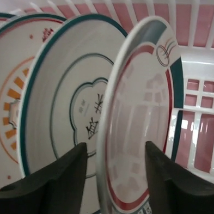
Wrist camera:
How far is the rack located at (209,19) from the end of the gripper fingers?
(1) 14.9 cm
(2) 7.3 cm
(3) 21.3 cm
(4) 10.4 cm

(1)

